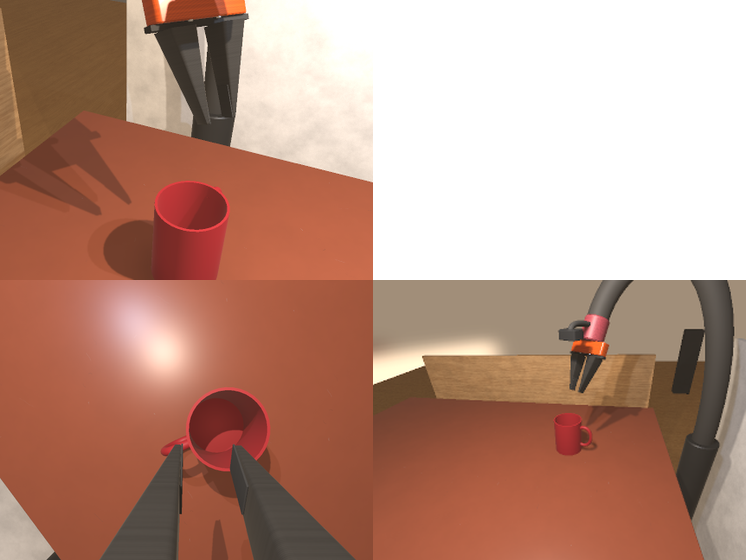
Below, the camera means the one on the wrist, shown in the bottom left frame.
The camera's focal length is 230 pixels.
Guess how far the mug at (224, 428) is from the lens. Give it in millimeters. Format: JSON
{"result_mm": 332}
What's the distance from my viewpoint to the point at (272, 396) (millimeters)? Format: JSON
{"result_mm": 334}
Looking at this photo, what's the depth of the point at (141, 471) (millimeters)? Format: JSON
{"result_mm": 338}
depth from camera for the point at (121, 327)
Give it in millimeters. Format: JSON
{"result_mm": 335}
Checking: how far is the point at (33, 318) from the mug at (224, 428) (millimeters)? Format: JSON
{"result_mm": 319}
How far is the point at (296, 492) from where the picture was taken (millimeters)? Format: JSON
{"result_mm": 336}
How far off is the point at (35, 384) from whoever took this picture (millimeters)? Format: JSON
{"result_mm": 338}
